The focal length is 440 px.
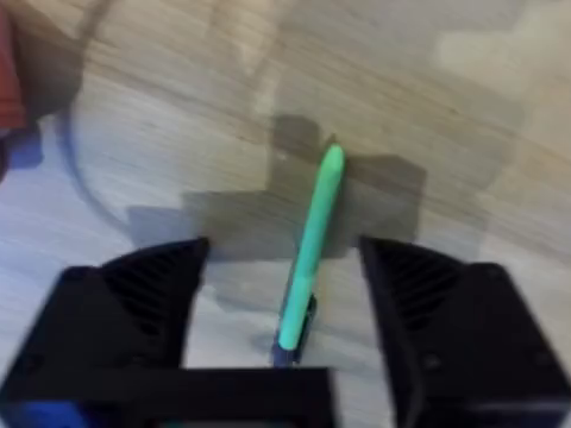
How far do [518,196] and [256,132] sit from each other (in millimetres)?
123

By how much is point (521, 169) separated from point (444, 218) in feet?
0.127

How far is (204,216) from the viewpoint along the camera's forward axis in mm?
200

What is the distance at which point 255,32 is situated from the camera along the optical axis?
16.2cm

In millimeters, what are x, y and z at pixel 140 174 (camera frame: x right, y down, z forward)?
(-63, -17, 189)

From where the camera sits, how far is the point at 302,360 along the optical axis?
250 mm

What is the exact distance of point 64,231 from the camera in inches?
7.96

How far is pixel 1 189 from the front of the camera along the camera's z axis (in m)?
0.191

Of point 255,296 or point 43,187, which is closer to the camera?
point 43,187

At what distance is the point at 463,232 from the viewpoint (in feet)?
0.686

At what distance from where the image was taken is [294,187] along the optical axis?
194 mm

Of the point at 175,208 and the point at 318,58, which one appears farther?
the point at 175,208

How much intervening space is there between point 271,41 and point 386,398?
216 mm

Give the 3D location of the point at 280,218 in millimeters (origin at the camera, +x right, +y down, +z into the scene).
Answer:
(-3, 2, 202)

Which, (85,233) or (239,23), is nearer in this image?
(239,23)

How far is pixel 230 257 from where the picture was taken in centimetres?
21.2

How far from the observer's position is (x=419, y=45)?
0.166m

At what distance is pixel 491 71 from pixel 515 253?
93mm

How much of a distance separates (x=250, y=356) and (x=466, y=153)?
0.156m

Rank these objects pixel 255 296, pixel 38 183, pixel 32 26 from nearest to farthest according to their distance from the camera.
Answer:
pixel 32 26 → pixel 38 183 → pixel 255 296

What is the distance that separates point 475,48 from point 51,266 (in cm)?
21.3

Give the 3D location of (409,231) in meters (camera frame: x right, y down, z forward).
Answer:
(0.059, 0.008, 0.207)

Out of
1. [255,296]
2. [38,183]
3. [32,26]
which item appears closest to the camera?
[32,26]
